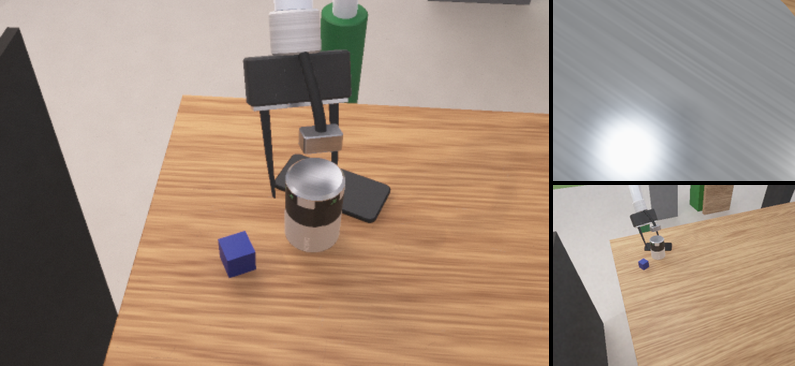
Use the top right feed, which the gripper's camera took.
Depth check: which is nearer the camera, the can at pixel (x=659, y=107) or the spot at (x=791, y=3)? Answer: the can at pixel (x=659, y=107)
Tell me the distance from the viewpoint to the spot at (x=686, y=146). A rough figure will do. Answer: roughly 3 cm
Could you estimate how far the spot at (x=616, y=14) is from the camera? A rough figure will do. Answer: roughly 4 cm
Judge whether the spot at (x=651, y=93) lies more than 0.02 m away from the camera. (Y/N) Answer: Y
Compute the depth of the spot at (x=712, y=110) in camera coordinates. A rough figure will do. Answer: roughly 4 cm
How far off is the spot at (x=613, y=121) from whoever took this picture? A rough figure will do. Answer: roughly 3 cm
